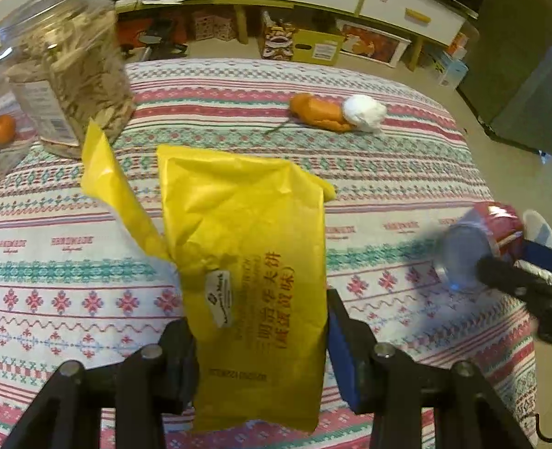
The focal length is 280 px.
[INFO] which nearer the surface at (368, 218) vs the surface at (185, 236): the surface at (185, 236)
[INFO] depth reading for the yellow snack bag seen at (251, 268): 4.0 inches
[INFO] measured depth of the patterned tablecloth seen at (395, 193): 10.0 inches
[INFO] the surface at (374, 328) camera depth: 7.6 inches
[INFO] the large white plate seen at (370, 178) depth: not found
